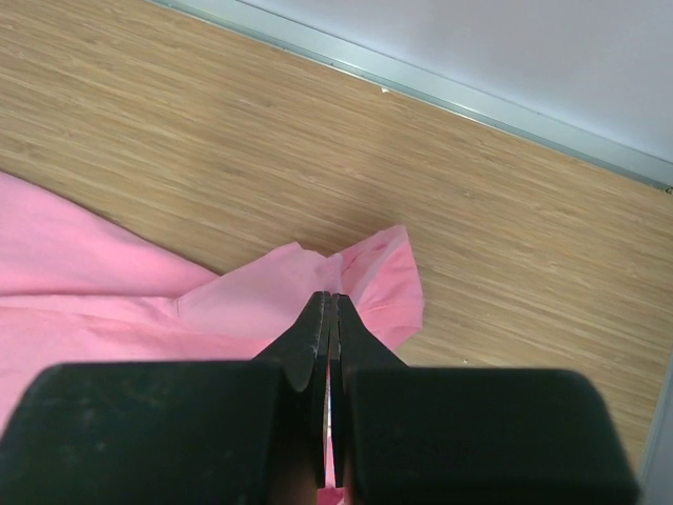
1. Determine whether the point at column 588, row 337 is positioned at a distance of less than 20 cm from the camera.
No.
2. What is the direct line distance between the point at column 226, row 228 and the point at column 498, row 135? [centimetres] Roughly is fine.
Looks like 26 cm.
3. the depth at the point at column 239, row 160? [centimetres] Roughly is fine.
36 cm.
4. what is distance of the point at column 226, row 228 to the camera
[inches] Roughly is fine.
14 in.
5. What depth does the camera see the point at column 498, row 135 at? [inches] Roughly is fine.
Maybe 15 in.
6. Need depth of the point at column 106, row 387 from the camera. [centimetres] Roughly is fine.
Its depth is about 3 cm.
